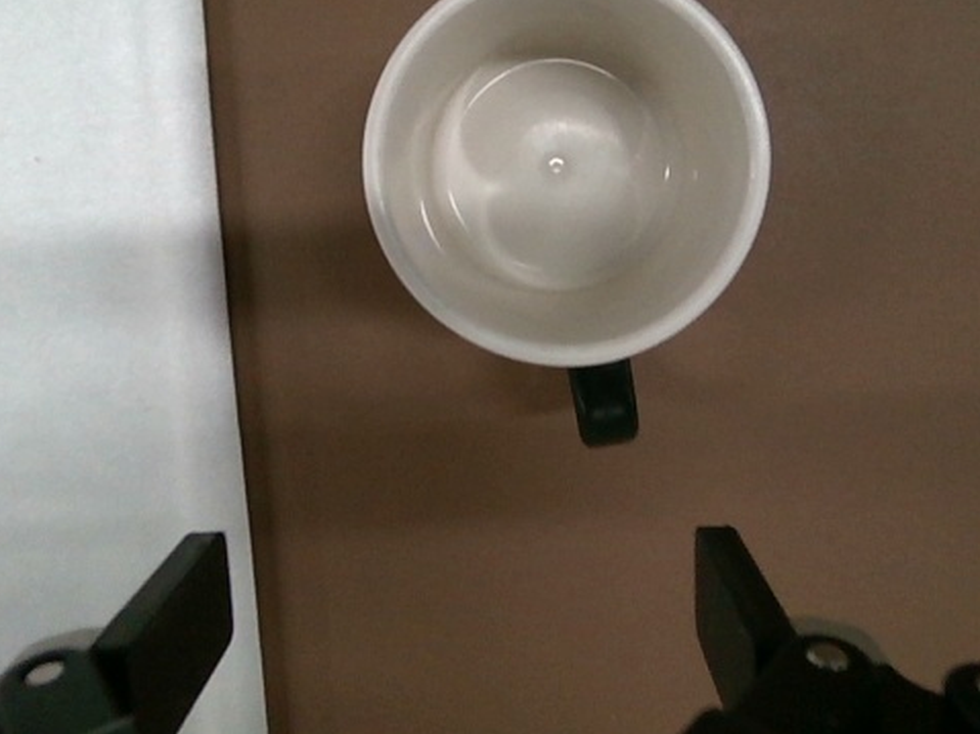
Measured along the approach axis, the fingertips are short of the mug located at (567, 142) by 12 centimeters.
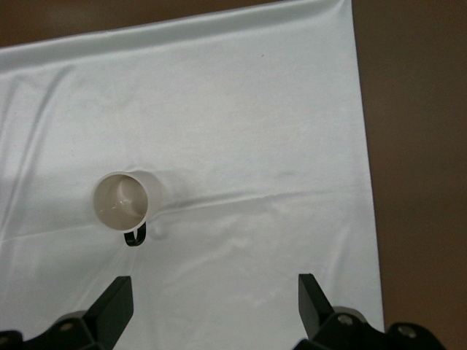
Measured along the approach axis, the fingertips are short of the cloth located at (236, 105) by 35 centimeters.
